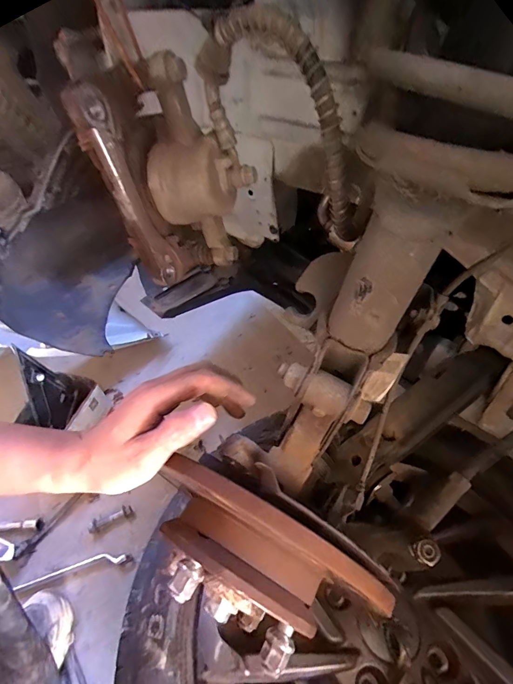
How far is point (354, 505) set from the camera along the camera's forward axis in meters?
0.282

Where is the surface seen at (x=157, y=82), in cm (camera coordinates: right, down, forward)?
(-7.3, -19.1, 25.7)

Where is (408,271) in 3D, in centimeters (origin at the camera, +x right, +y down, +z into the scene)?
(8.8, -4.1, 20.2)

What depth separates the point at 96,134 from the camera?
256 mm

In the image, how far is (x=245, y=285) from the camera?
0.672 m

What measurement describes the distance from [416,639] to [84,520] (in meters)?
0.548

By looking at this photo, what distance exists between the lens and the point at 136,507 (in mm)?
644

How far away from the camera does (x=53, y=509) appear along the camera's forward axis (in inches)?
26.12

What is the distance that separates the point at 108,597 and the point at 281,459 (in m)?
0.503

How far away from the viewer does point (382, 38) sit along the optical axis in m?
0.300

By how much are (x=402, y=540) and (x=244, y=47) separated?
1.725 ft

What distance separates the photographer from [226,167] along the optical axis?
0.939 ft

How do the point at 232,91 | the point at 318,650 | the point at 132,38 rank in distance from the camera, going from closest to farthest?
the point at 132,38 < the point at 318,650 < the point at 232,91

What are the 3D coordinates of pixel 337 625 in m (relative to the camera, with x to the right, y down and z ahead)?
(0.088, 0.306, 0.377)

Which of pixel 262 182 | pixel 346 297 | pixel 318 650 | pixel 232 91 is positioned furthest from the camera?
pixel 262 182

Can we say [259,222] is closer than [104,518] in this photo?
Yes

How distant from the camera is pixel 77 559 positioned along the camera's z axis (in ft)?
1.939

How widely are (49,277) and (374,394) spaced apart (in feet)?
1.974

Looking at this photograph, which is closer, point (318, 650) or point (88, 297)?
point (318, 650)

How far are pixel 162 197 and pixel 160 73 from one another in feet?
0.278

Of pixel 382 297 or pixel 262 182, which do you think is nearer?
pixel 382 297

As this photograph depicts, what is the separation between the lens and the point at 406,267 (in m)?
0.200

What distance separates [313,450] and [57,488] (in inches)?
7.61
